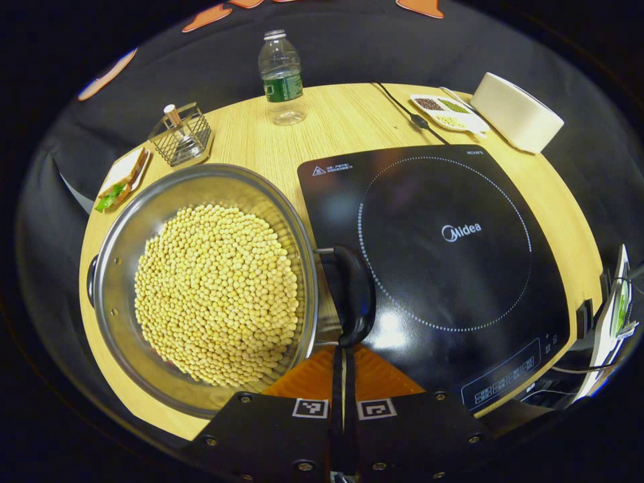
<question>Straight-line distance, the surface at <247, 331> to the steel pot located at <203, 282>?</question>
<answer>About 76 mm.</answer>
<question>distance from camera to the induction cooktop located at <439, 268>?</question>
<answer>Around 152 mm.</answer>
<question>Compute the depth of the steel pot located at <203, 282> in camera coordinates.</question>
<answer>The depth is 200 mm.</answer>
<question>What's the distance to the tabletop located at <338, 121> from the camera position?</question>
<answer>Maybe 317 mm.</answer>
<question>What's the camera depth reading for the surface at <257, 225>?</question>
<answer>Its depth is about 219 mm.</answer>
